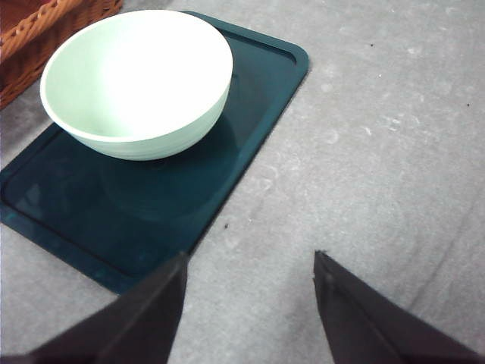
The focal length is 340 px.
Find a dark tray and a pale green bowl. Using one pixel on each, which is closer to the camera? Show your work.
Dark tray: pixel (91, 221), depth ≈ 24.5 cm
Pale green bowl: pixel (138, 80), depth ≈ 29.3 cm
Comparison: 24.5 < 29.3
Closer: dark tray
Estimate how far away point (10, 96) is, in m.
0.300
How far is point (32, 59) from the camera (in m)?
0.297
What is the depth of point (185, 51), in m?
0.280
